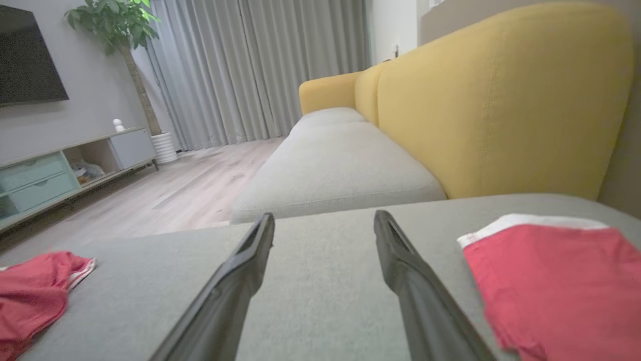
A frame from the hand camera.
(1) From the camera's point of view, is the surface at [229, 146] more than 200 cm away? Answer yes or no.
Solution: Yes.
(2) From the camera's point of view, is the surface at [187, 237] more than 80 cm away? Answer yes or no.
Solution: No.
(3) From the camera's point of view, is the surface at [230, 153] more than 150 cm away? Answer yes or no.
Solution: Yes.
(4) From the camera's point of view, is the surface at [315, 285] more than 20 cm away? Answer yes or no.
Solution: Yes.
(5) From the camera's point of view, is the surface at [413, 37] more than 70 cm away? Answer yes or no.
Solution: Yes.
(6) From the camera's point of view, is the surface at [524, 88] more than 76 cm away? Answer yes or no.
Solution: No.
